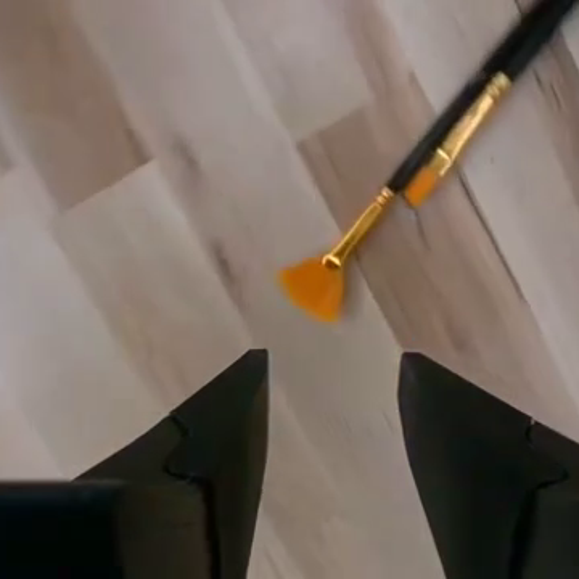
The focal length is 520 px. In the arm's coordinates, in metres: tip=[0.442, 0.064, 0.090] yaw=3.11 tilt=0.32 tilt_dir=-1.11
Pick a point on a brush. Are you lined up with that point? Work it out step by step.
Brush: pixel (312, 280)
Spot straight below the gripper: (355, 336)
Offset right in the image ≈ -0.014 m
Offset up in the image ≈ 0.020 m
Image right, in the arm's axes = (cos(yaw), sin(yaw)) = (cos(3.11), sin(3.11)) = (-1.000, 0.032)
Image up, in the arm's axes = (-sin(yaw), cos(yaw)) = (-0.032, -1.000)
Move = offset right × image right + offset up × image up = -0.014 × (-1.000, 0.032) + 0.020 × (-0.032, -1.000) = (0.013, -0.020) m
New position = tip + move = (0.442, 0.064) + (0.013, -0.020) = (0.455, 0.044) m
Distance to move = √(0.013² + (-0.020)²) = 0.024 m
Lined up (within 0.02 m)? 0.024 ≥ 0.02, so no
